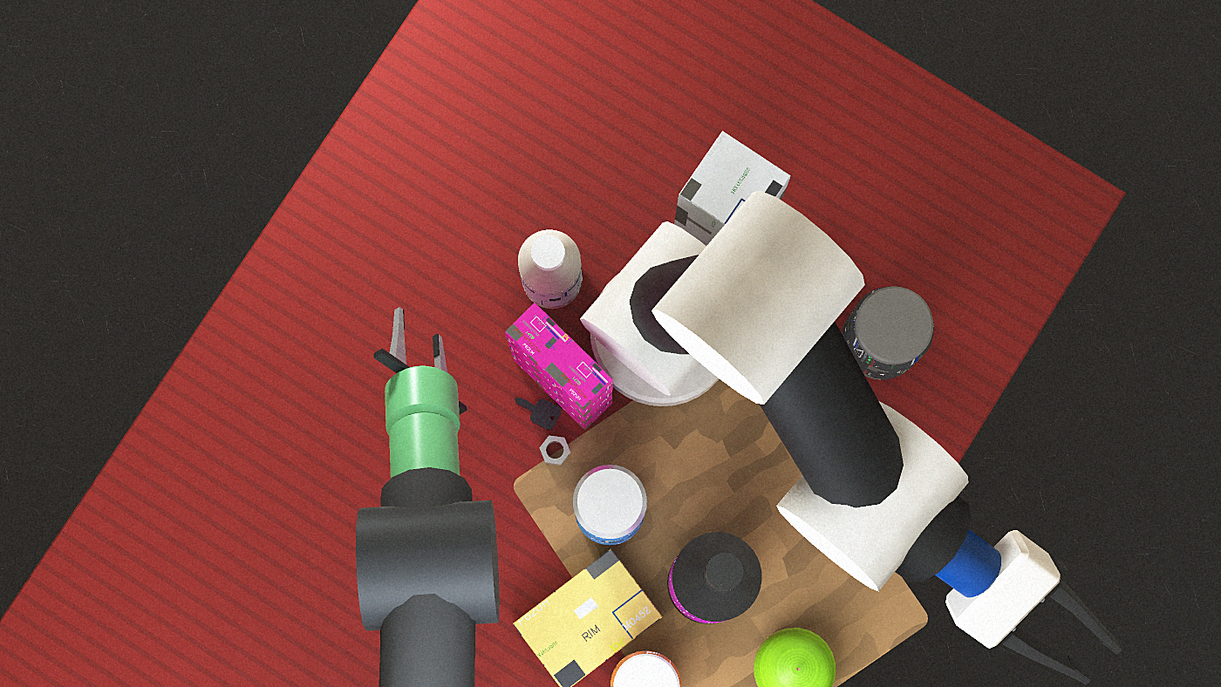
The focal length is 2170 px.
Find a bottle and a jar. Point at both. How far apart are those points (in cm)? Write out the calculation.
Bottle: at (550, 268), depth: about 194.3 cm
Jar: at (889, 331), depth: about 197.1 cm
Difference in the image plane: about 31.1 cm
Depth difference = 197.1 - 194.3 = 2.8 cm
Total distance = sqrt(difference in the image plane^2 + depth difference^2) = sqrt(31.1^2 + 2.8^2) = 31.2 cm
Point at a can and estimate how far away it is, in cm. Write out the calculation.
Position in the image: (610, 504)
Edges: (610, 465), (610, 544)
Apparent span = 544 - 465 = 79 px
Actual span: about 7.0 cm
Depth = focal length * actual span / apparent span = 2170 * 7.0 / 79 = 192.3 cm
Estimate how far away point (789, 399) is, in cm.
158.4
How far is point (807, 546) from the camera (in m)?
2.048
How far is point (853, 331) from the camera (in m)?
1.989
